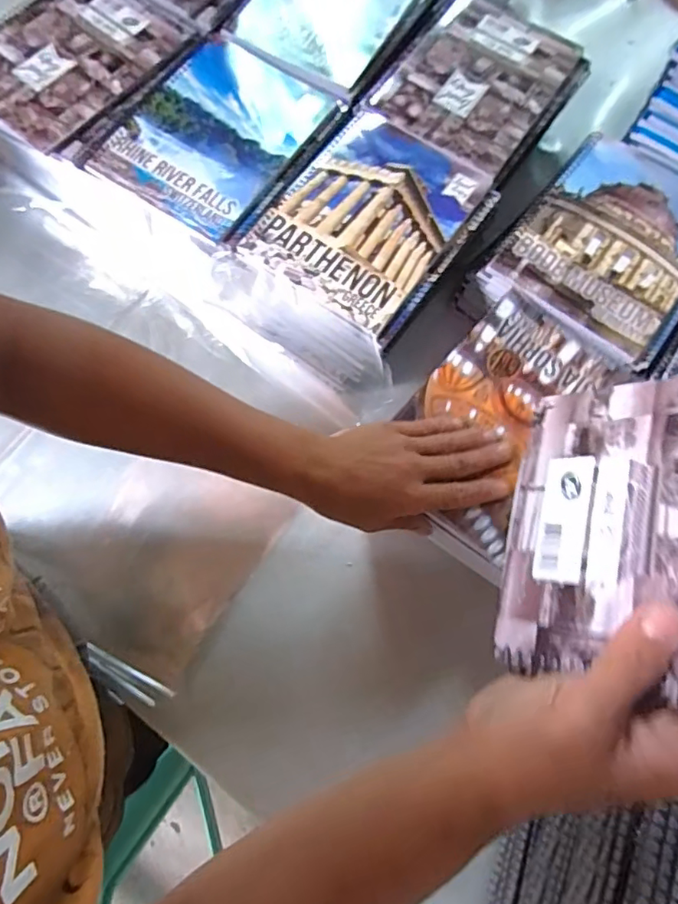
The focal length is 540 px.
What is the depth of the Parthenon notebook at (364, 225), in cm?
48.4
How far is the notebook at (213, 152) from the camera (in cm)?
50.5
